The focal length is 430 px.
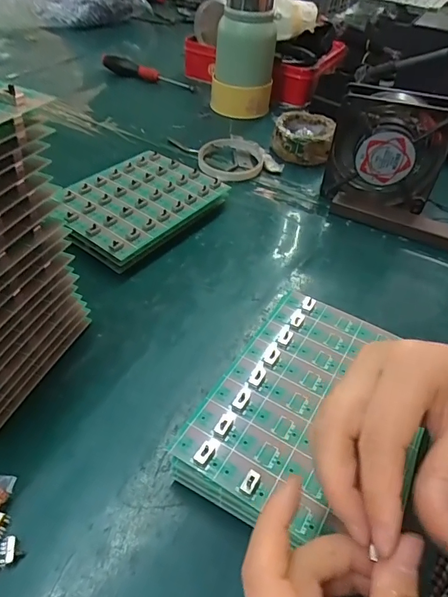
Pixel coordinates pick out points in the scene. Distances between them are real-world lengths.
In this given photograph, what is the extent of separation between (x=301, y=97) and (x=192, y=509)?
66.3cm

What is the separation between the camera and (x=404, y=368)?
180 mm

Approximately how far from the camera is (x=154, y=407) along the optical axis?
30.2 centimetres

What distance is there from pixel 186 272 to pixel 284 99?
45.6 cm

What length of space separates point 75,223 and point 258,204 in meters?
0.203

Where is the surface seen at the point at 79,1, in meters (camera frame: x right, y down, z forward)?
(-0.297, -0.611, 0.877)

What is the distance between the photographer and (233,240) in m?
0.439

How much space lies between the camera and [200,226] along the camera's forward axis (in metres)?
0.456

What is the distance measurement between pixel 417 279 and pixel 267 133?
370 mm

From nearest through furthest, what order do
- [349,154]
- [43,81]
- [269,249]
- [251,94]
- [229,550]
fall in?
[229,550] < [269,249] < [349,154] < [251,94] < [43,81]

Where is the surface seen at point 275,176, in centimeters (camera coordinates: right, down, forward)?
(6.6, -15.5, 53.9)

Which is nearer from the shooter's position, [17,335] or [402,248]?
[17,335]

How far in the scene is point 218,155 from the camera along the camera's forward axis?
569 mm

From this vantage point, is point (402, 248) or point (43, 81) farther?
point (43, 81)

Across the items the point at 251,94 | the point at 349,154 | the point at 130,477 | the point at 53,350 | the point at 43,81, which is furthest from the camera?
the point at 43,81

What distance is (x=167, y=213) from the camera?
0.423 meters

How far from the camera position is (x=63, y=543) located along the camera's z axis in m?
0.235

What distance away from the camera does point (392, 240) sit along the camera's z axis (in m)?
0.460

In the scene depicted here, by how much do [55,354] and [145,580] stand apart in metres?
0.164

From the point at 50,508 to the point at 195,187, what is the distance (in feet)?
1.097

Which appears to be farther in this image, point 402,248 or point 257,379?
point 402,248

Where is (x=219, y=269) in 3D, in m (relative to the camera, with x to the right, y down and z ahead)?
(-0.004, -0.028, 0.410)

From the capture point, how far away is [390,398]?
17.6 centimetres
